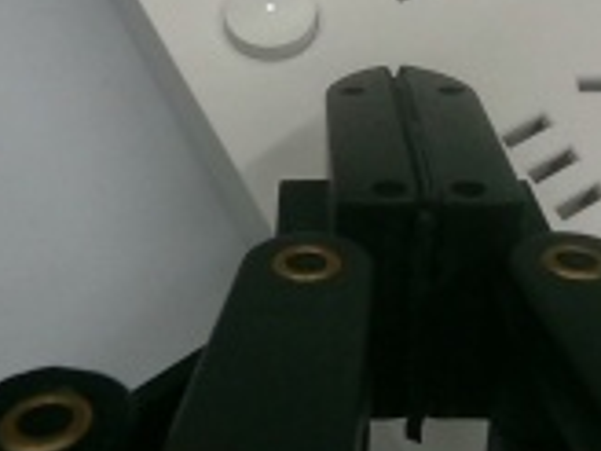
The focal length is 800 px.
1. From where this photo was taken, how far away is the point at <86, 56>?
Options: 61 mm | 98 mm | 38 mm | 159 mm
159 mm
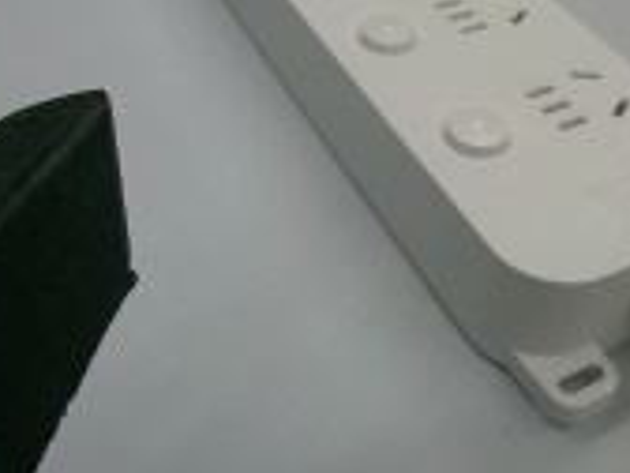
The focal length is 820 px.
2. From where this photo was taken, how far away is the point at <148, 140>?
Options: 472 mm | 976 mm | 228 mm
228 mm
